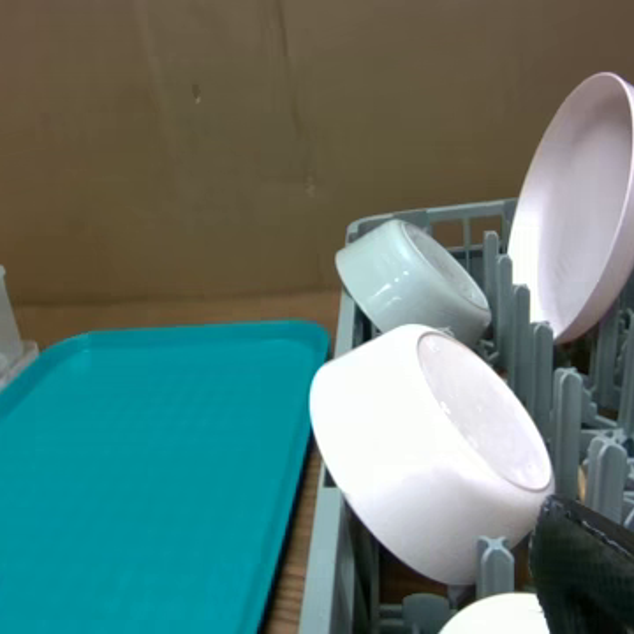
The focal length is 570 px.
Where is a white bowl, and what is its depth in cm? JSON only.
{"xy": [427, 434], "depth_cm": 21.8}
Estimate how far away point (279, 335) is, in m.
0.554
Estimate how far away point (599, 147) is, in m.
0.387
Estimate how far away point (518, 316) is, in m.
0.369
